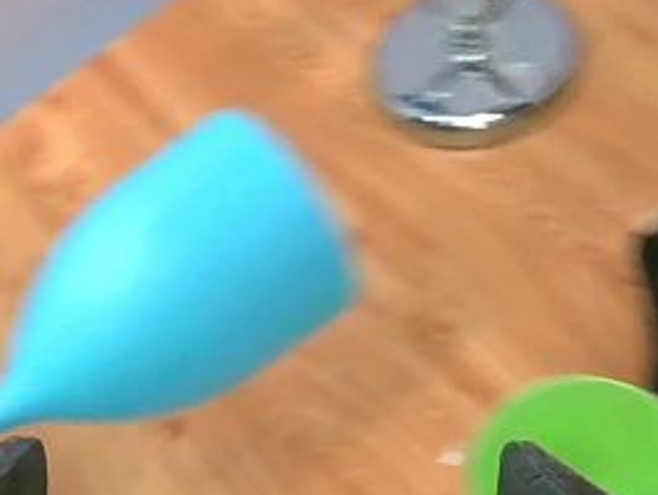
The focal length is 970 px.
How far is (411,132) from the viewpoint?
0.682 meters

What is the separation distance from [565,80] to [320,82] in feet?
0.597

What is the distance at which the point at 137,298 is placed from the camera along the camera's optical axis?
11.21 inches

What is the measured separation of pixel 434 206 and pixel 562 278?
10.2cm

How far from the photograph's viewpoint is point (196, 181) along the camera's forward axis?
0.974 ft

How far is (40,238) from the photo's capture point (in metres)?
0.716

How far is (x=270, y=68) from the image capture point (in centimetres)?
76.3

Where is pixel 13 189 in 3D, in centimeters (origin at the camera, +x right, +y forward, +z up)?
(-24.7, 75.4, 4.5)

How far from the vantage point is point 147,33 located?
825 millimetres

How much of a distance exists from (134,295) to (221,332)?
29mm

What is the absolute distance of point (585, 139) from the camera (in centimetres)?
64.9

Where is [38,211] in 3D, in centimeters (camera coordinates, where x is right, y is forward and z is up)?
(-22.1, 73.3, 2.6)

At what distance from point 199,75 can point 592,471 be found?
1.625ft

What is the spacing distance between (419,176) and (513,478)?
0.532m

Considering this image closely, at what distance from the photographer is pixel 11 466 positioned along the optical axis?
130 millimetres

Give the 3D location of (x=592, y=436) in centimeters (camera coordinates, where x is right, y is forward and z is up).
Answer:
(10.6, 38.4, -7.7)

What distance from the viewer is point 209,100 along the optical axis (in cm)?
75.9
